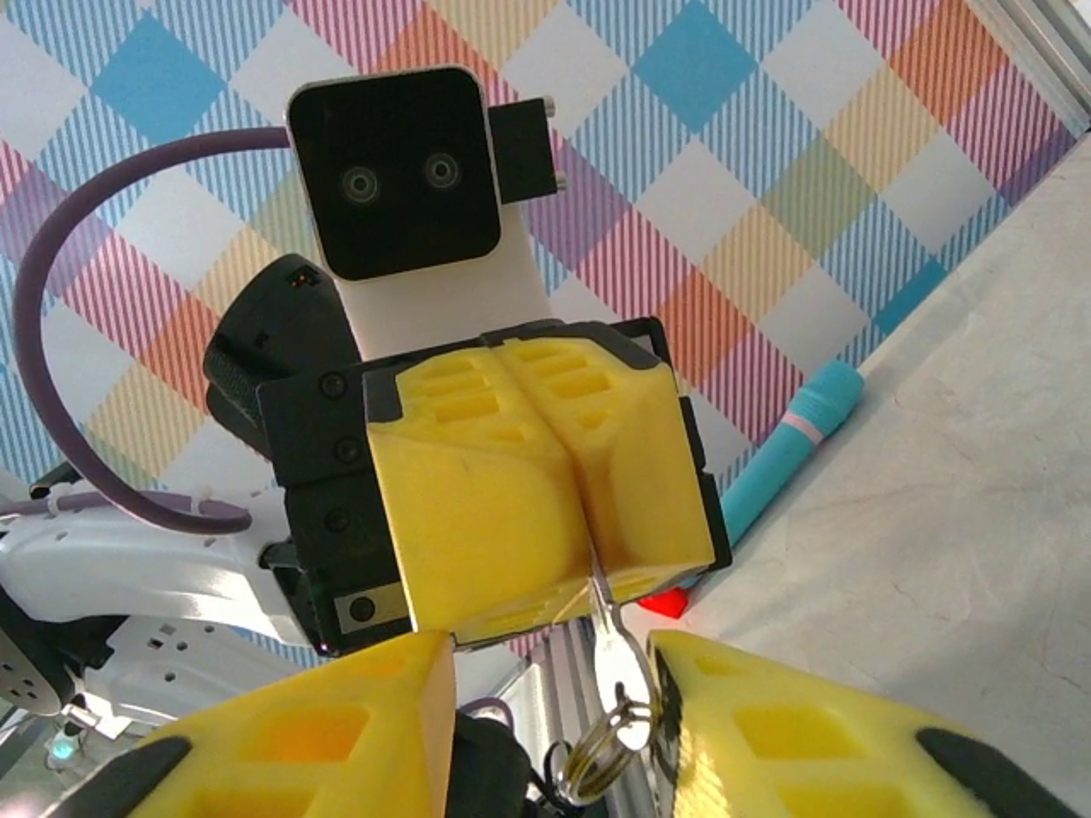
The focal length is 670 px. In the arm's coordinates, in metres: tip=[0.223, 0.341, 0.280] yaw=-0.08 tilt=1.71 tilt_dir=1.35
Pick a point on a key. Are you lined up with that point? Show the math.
Key: at (609, 634)
Spot straight below the gripper: (548, 663)
Error right in the picture ~ 0.010 m
Error up in the picture ~ -0.004 m
Picture right, in the arm's axes = (cos(yaw), sin(yaw)) = (cos(-0.08), sin(-0.08)) = (0.997, -0.080)
Picture up, in the arm's axes = (-sin(yaw), cos(yaw)) = (0.080, 0.997)
Move = error right * picture right + error up * picture up = 0.010 * (0.997, -0.080) + (-0.004) * (0.080, 0.997) = (0.010, -0.005) m
Target = tip + move = (0.223, 0.341) + (0.010, -0.005) = (0.233, 0.336) m
Distance to move = sqrt(0.010**2 + (-0.005)**2) = 0.011 m
Lined up (within 0.02 m)? 0.011 < 0.02, so yes
